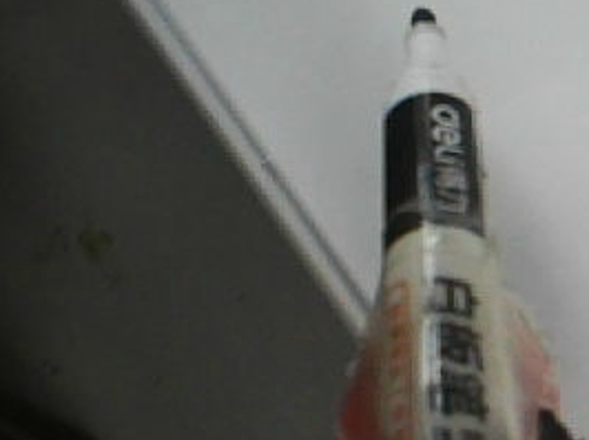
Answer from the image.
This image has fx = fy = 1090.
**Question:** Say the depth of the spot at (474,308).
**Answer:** Roughly 136 mm from the viewpoint.

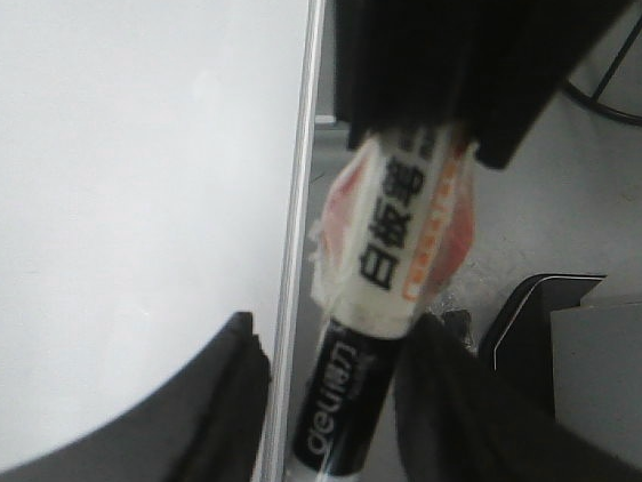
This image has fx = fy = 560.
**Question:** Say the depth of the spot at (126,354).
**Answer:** Roughly 307 mm from the viewpoint.

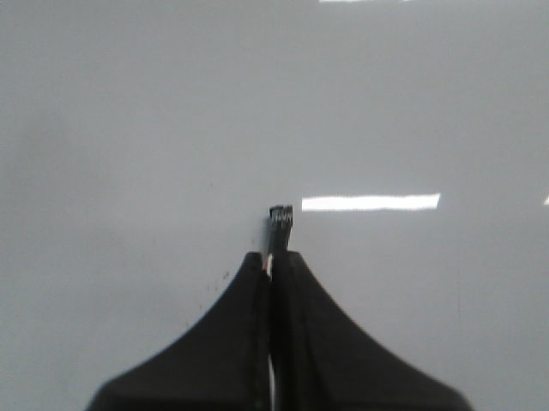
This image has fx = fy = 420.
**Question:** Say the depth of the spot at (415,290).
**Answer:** Roughly 402 mm from the viewpoint.

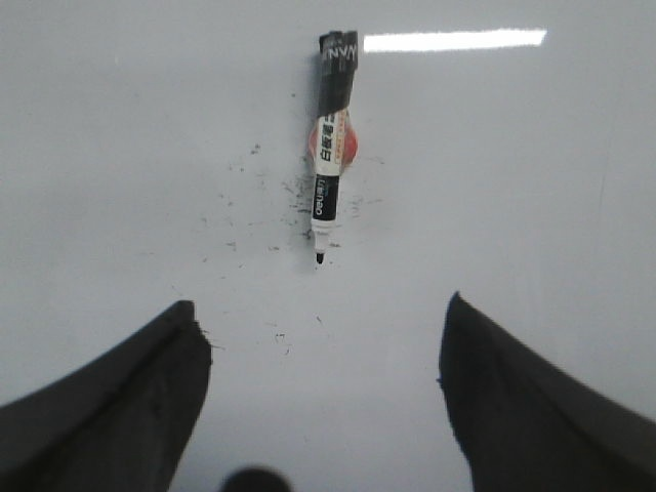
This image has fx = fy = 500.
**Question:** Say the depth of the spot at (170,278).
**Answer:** Roughly 341 mm from the viewpoint.

